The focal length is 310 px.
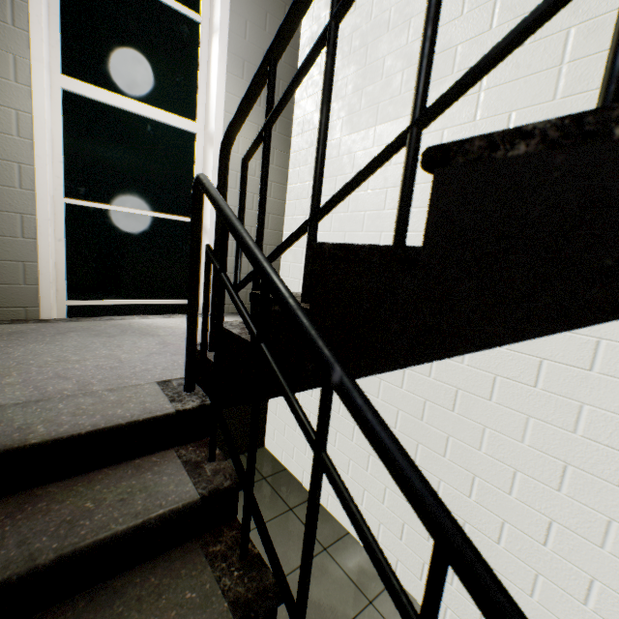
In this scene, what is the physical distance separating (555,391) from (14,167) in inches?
142

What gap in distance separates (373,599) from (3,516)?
8.09 feet

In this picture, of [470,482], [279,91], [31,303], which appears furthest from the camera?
[279,91]

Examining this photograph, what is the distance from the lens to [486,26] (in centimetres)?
184

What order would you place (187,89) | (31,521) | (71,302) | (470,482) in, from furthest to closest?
(187,89)
(71,302)
(470,482)
(31,521)

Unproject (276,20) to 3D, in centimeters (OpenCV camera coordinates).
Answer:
(-33, -281, 302)

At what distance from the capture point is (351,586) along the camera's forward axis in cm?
235

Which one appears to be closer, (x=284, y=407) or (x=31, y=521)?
(x=31, y=521)

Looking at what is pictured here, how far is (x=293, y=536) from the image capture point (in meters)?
2.72

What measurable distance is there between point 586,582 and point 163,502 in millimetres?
2074

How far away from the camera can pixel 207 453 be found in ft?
4.19

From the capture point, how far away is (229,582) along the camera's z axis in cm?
96

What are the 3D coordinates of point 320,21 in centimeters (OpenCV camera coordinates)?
(11, -276, 296)

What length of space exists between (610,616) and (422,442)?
111 cm

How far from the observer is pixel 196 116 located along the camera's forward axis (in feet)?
9.55

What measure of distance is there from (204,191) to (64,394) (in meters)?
1.02

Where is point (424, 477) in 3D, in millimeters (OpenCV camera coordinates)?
(196, 286, 528)

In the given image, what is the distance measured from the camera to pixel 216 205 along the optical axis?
110 cm

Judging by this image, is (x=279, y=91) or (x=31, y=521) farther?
(x=279, y=91)

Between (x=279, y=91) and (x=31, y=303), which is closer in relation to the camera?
(x=31, y=303)

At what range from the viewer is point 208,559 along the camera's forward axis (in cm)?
102

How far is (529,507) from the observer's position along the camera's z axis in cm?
173

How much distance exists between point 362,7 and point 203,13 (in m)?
1.40
